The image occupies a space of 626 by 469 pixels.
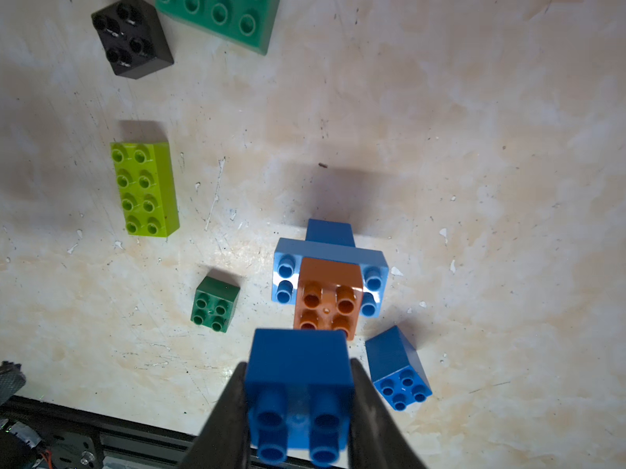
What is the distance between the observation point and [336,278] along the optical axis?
0.14 m

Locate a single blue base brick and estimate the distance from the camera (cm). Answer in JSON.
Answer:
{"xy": [328, 231], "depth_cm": 18.5}

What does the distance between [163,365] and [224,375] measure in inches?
2.55

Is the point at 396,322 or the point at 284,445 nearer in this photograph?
the point at 284,445

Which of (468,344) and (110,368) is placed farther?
(110,368)

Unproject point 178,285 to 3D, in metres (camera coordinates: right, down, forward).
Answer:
(-0.121, 0.042, 0.228)

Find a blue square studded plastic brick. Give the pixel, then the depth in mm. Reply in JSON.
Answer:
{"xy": [298, 366], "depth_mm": 81}

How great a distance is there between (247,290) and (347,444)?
0.16 meters

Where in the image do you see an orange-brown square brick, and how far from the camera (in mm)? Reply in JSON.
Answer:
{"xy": [328, 300], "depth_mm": 134}

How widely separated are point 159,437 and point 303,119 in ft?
1.19

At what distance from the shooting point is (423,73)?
16.3 cm

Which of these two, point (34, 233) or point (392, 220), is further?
point (34, 233)

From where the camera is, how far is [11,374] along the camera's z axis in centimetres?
14.3

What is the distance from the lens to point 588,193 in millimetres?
184

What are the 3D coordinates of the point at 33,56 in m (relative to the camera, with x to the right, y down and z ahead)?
(-0.197, -0.116, 0.167)

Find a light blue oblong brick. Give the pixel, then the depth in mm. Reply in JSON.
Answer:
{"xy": [288, 275], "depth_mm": 149}

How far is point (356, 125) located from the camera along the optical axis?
6.89 inches

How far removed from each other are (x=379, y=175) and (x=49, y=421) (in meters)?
0.45

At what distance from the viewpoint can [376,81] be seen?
0.543 ft

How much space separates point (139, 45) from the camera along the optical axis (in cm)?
14.5

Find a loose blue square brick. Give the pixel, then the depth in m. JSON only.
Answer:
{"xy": [398, 367], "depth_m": 0.198}

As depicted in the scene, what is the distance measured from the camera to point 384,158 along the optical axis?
0.18m
